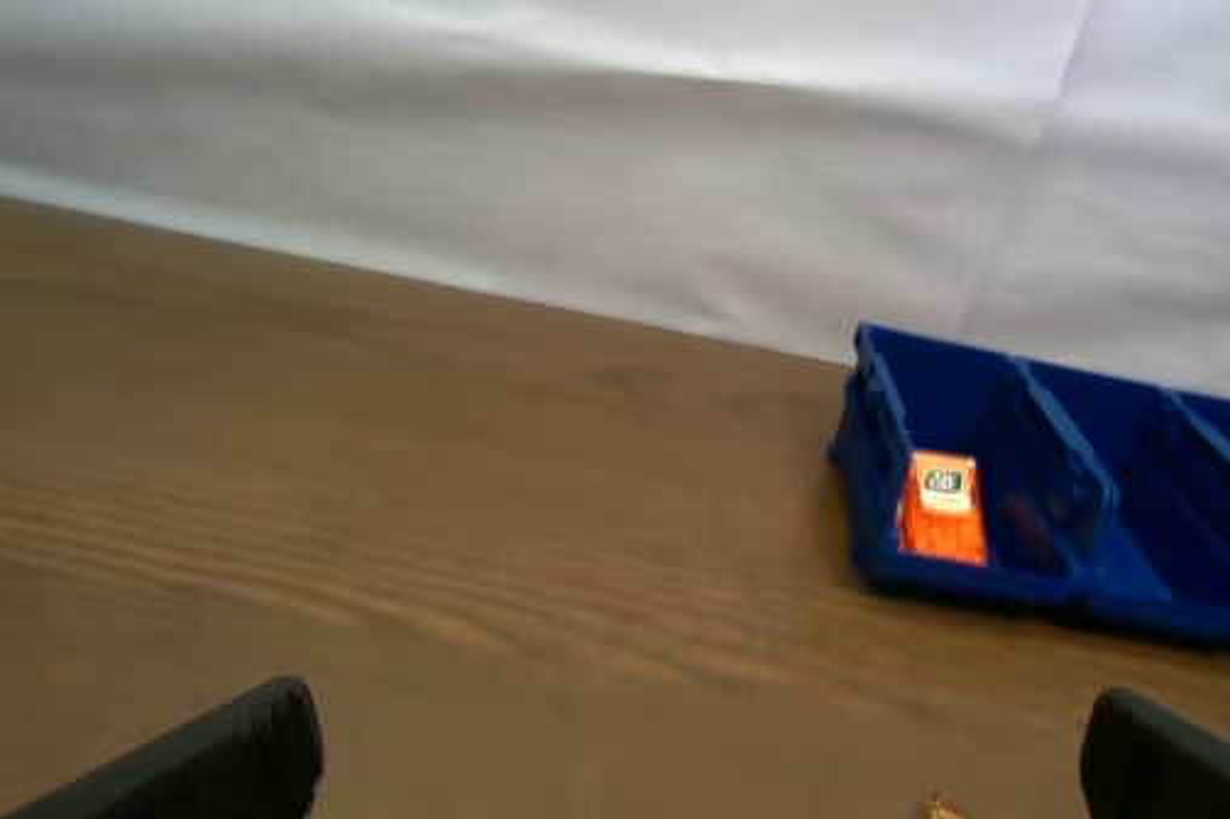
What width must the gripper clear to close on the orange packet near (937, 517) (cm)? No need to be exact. 4cm
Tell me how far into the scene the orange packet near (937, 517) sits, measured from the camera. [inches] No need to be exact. 15in
